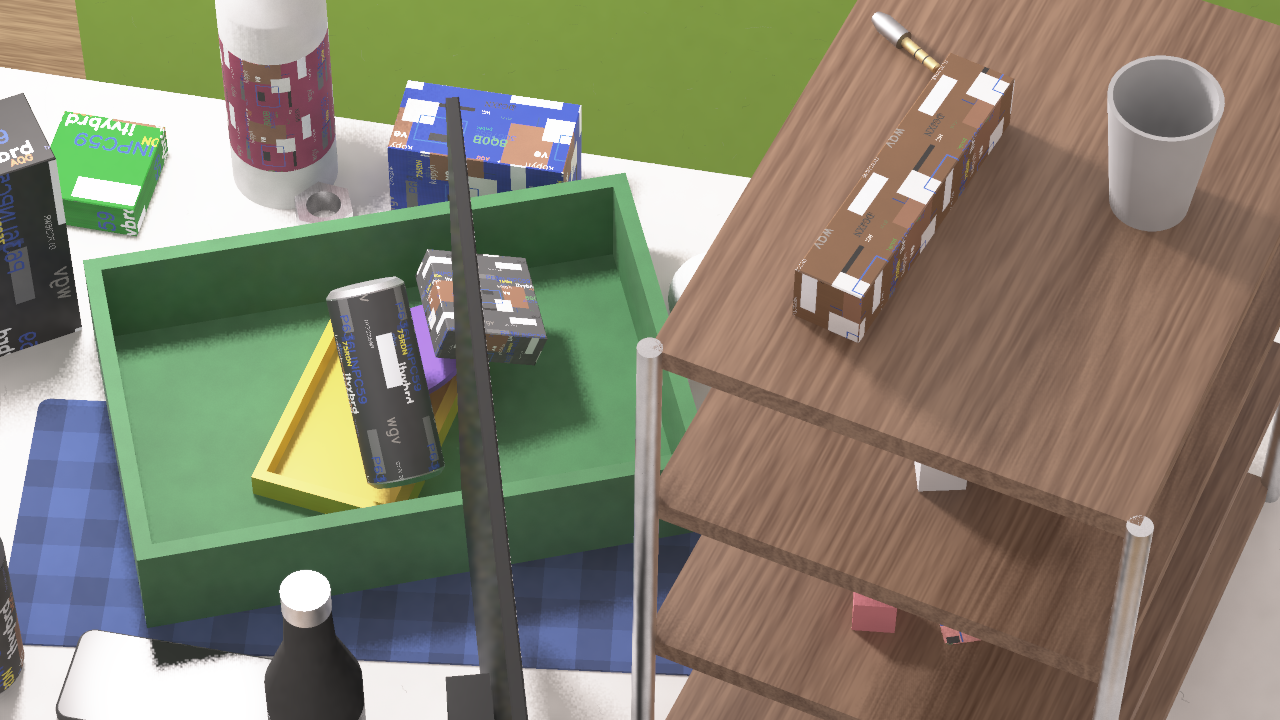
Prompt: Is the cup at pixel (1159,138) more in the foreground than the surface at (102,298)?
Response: yes

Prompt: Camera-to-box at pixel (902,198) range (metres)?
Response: 2.22 m

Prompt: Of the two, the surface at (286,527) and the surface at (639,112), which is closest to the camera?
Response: the surface at (286,527)

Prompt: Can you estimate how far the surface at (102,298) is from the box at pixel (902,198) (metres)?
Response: 0.69 m

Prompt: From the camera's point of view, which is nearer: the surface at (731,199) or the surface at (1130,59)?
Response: the surface at (1130,59)

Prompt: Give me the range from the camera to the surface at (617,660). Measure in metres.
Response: 2.59 m

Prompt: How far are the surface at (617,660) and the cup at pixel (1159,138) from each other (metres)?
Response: 0.60 m

